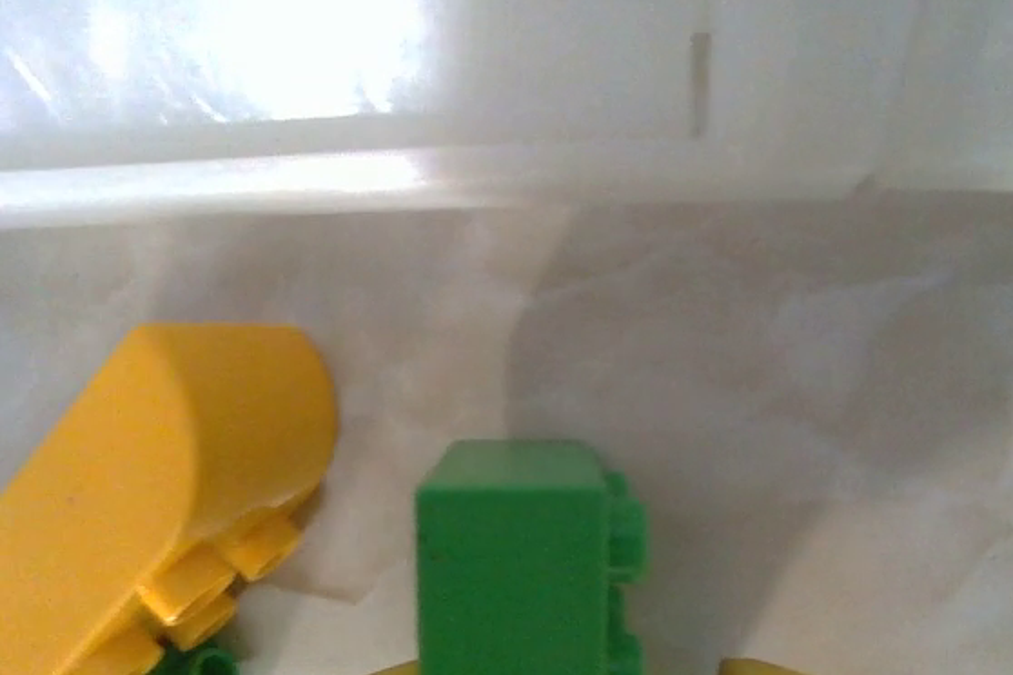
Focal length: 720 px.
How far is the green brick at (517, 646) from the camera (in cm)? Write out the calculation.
Actual span: about 2.3 cm
Opposite edges: (420, 646), (638, 646)
Apparent span = 638 - 420 = 218 px
Distance = focal length * actual span / apparent span = 720 * 2.3 / 218 = 7.6 cm
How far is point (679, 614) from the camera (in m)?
0.102
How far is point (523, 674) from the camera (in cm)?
7.1
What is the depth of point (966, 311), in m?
0.092
